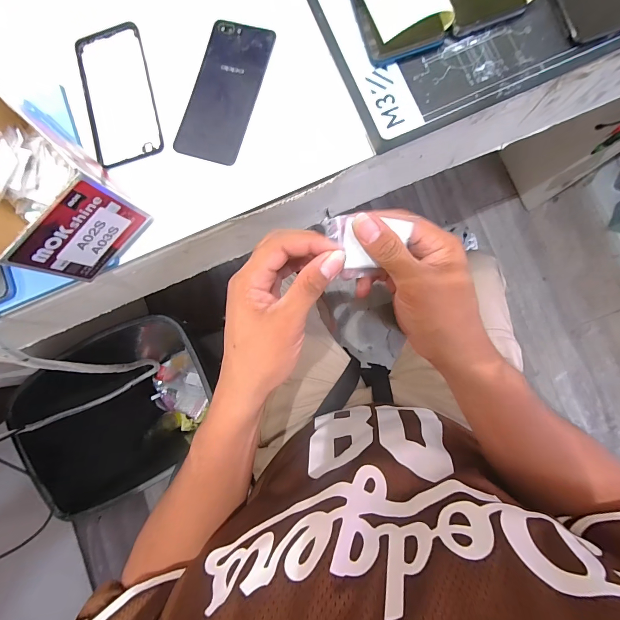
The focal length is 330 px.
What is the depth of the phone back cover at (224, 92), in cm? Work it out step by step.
Opposite edges: (247, 25), (201, 159)
Real span ≈ 15.0 cm
Apparent span = sqrt((247 - 201)^2 + (159 - 25)^2) = 142 px
Depth = focal length * real span / apparent span = 330 * 15.0 / 142 = 34.9 cm
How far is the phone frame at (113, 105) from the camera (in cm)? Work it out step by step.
Opposite edges: (103, 29), (132, 162)
Real span ≈ 15.0 cm
Apparent span = sqrt((132 - 103)^2 + (162 - 29)^2) = 136 px
Depth = focal length * real span / apparent span = 330 * 15.0 / 136 = 36.4 cm
